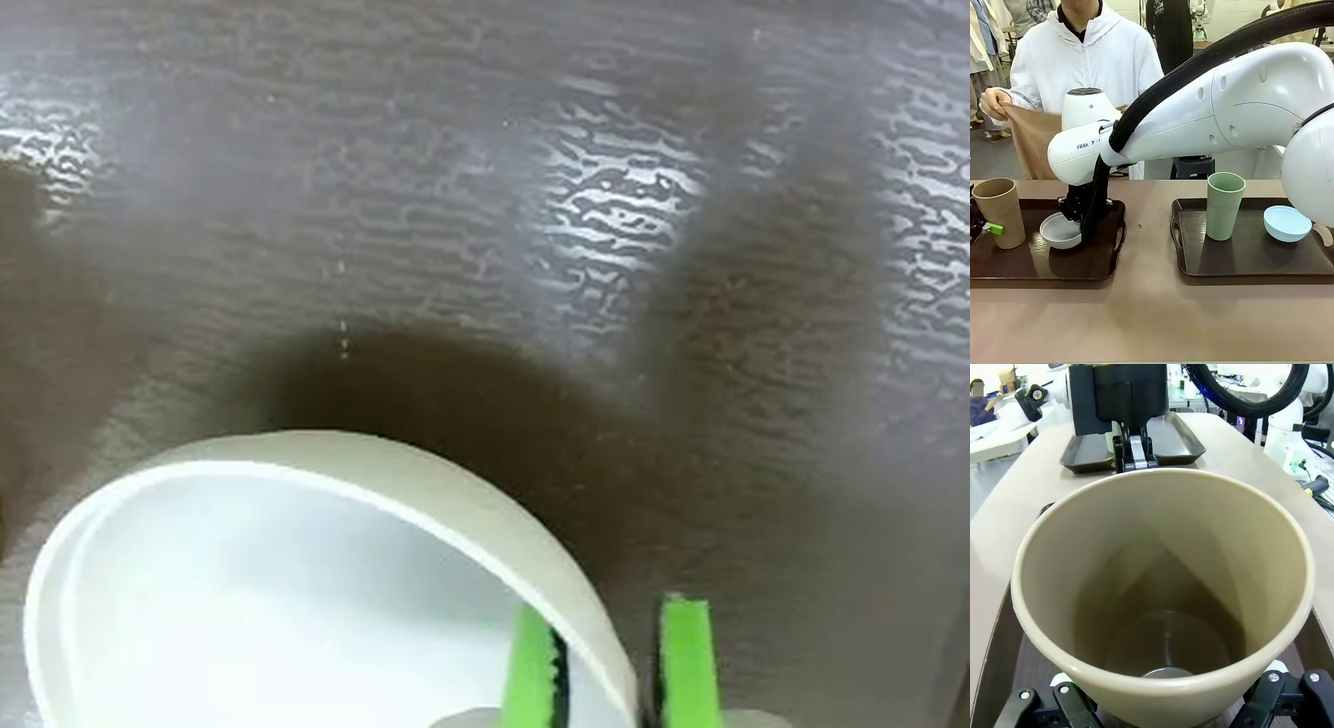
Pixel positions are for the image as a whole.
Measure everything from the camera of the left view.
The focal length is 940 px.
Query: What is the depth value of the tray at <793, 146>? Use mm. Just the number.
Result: 148
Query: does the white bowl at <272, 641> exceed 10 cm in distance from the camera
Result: Yep.
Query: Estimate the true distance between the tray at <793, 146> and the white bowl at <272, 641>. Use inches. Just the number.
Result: 5.3
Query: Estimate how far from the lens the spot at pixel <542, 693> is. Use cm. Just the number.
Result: 11.9
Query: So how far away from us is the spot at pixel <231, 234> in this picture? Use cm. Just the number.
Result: 17.7
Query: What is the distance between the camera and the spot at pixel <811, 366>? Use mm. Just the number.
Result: 159
